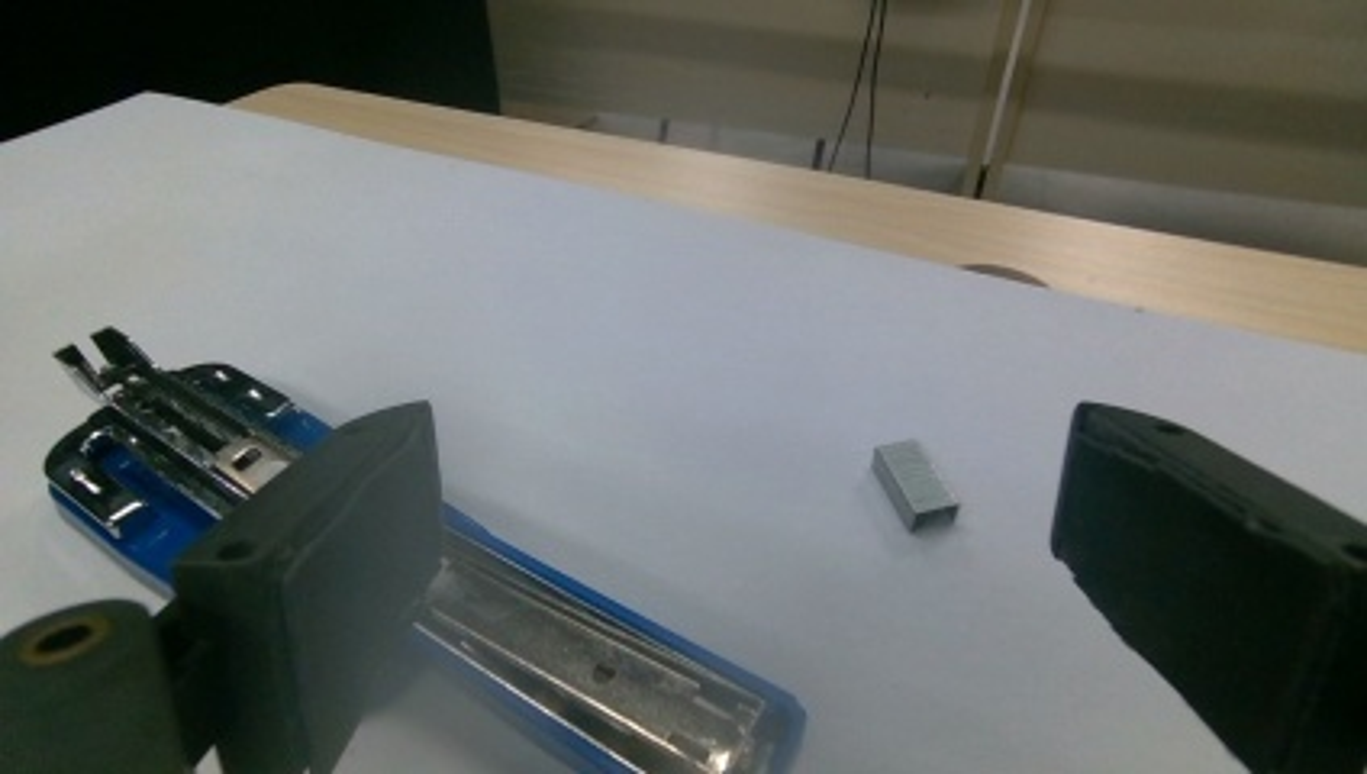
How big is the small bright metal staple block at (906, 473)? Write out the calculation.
True size ~ 2.3 cm
Edges: (891, 447), (936, 522)
Size in pixels = sqrt((936 - 891)**2 + (522 - 447)**2) = 87 px
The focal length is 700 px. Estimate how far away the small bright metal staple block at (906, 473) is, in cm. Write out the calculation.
Distance = focal length * true size / size in pixels = 700 * 2.3 / 87 = 18.5 cm
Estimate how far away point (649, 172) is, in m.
0.392
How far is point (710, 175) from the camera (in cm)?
38.6
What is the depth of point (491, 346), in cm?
24.3
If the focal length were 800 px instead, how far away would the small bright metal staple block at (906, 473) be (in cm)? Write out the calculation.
Distance = focal length * true size / size in pixels = 800 * 2.3 / 87 = 21.1 cm
